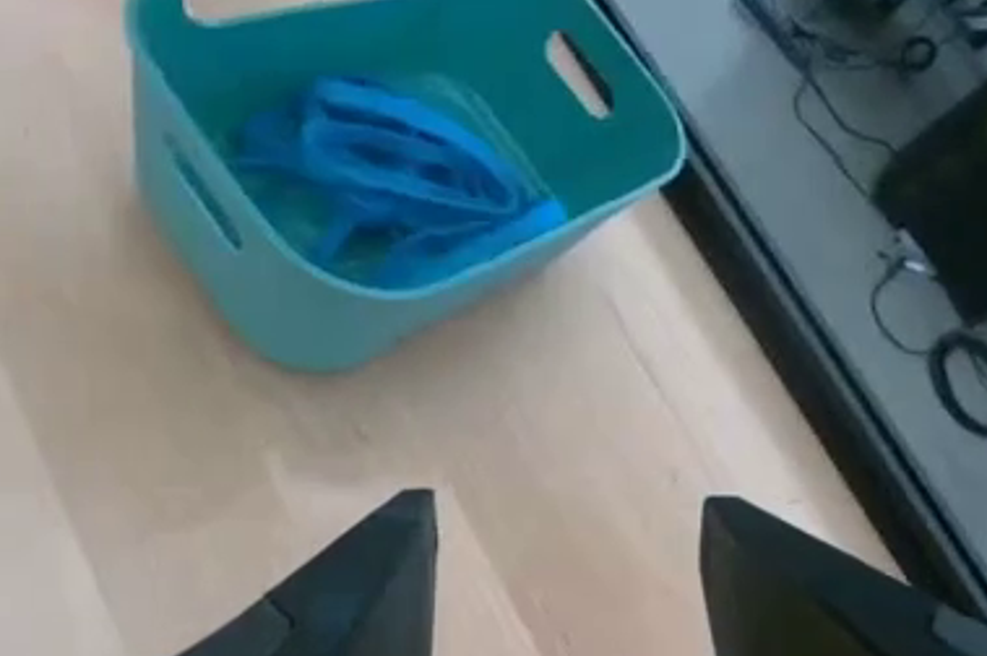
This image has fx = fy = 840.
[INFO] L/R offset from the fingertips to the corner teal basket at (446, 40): left: 2.9 centimetres
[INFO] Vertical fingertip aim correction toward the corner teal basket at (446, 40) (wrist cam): up
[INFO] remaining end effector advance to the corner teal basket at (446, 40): 22.4 centimetres
